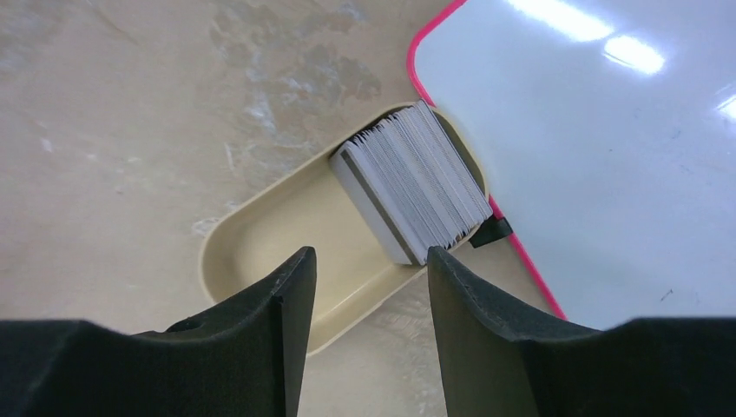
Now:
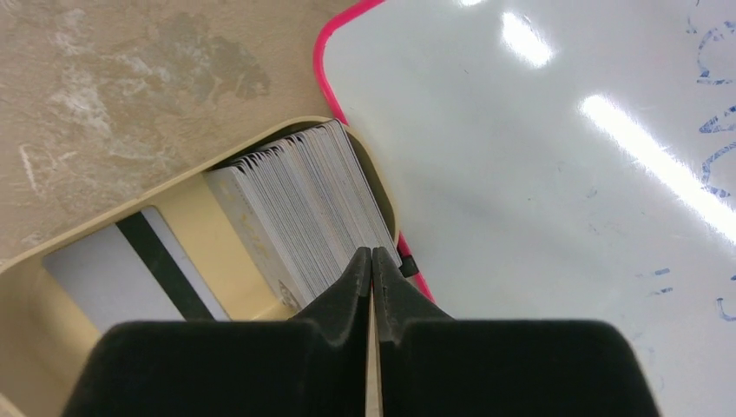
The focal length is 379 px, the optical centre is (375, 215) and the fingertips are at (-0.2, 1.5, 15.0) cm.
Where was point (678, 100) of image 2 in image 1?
out of view
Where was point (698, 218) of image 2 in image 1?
out of view
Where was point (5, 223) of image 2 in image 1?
[217, 193]
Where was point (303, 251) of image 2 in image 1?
[406, 201]
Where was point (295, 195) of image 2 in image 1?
[396, 159]
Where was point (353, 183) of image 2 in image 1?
[441, 146]
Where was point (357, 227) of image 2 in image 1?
[448, 181]
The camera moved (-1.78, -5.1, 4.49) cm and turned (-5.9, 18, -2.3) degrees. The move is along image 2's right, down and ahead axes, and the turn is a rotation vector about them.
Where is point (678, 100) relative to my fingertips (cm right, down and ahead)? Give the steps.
Same point in image 1: out of view, so can't triangulate
Estimated depth ≈ 17.7 cm
Right of the camera ≈ 14.4 cm
Down from the camera ≈ -5.4 cm
From the fingertips = (right, down, depth) - fingertips = (14.4, -5.4, 17.7) - (-0.2, 1.5, 15.0) = (14.6, -6.9, 2.7) cm
Would closing now pinch that exact spot? no
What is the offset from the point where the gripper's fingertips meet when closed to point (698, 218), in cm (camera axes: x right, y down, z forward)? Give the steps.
Same point in image 1: out of view, so can't triangulate
Estimated depth ≈ 19.8 cm
Right of the camera ≈ 17.2 cm
Down from the camera ≈ 0.2 cm
From the fingertips = (right, down, depth) - fingertips = (17.2, 0.2, 19.8) - (-0.2, 1.5, 15.0) = (17.4, -1.3, 4.8) cm
Would closing now pinch that exact spot? no
